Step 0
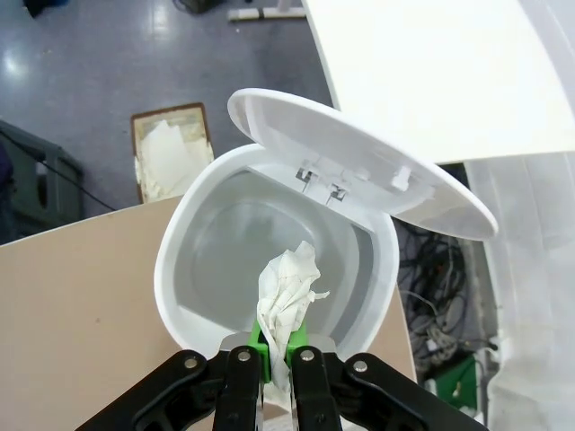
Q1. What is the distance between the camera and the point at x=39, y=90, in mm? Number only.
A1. 1049

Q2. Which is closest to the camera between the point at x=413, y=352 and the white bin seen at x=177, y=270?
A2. white bin seen at x=177, y=270

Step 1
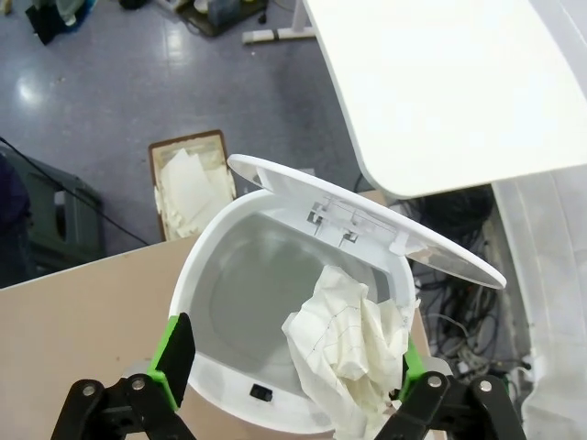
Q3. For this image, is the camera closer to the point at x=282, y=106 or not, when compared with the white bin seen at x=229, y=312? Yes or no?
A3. no

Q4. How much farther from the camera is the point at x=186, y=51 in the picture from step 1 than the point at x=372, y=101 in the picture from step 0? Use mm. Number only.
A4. 918

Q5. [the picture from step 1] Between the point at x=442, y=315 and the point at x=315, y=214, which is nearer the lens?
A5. point at x=315, y=214

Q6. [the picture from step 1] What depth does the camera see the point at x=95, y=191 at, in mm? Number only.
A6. 1125

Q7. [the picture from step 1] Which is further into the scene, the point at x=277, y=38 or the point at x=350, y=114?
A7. point at x=277, y=38

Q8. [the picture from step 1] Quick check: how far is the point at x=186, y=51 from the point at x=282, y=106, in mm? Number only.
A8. 517

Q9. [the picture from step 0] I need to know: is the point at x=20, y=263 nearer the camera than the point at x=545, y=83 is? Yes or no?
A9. yes

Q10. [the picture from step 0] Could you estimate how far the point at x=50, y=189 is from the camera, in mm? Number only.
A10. 806

